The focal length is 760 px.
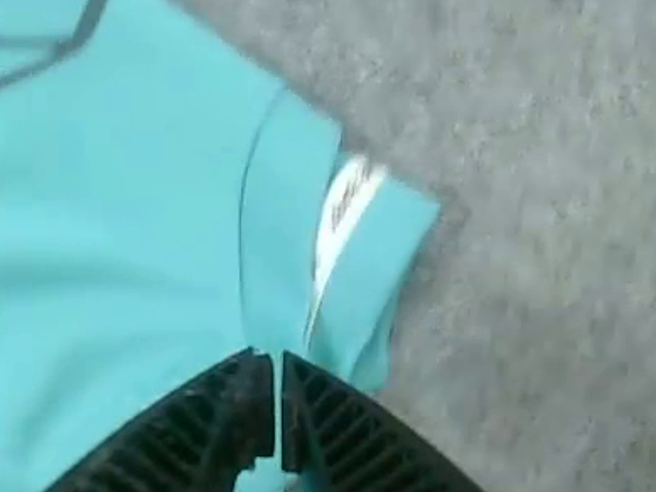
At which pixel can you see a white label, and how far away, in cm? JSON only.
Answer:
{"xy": [344, 206], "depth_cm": 21.4}

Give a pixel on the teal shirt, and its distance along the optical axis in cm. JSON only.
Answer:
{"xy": [44, 214], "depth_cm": 19.9}

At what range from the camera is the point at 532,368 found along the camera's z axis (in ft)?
0.768

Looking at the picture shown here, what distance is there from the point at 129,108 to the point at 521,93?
0.363ft

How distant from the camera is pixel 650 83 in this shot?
228mm

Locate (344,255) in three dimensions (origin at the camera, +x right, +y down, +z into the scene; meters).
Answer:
(0.005, 0.003, 0.214)

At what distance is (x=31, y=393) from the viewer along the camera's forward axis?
0.647 feet

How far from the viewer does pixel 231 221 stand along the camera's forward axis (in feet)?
0.681

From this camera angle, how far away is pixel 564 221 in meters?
0.230

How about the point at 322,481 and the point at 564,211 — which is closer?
the point at 322,481

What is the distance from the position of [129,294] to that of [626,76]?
0.155 meters

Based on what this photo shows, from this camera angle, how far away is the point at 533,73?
0.731 feet

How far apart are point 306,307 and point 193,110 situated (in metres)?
0.062

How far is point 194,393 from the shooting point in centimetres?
11.8

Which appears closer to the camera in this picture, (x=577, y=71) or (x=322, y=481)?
(x=322, y=481)

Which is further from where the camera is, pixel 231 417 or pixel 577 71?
pixel 577 71

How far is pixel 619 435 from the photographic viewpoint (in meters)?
0.241

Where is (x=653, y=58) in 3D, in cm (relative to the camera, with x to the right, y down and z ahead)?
(9.5, -5.5, 22.8)

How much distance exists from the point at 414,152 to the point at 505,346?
65 mm
